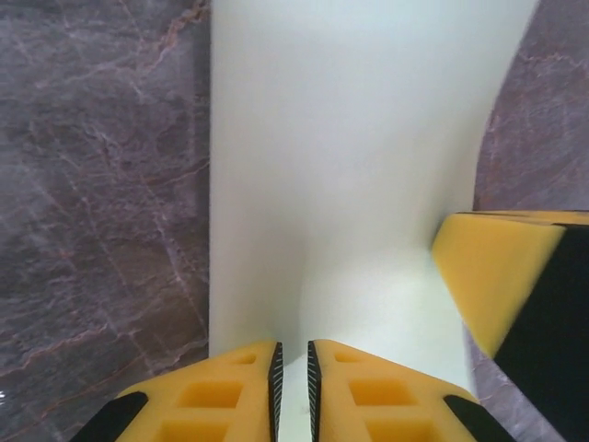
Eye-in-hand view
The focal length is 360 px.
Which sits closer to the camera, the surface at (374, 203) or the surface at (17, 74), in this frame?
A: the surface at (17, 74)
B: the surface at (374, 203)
A
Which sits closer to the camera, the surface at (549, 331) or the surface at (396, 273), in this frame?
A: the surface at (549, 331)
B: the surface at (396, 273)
A
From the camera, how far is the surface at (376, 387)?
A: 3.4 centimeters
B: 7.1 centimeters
B
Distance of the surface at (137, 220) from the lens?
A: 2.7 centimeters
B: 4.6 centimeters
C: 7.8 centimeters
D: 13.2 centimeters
C
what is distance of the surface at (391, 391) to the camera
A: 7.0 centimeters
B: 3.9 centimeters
A
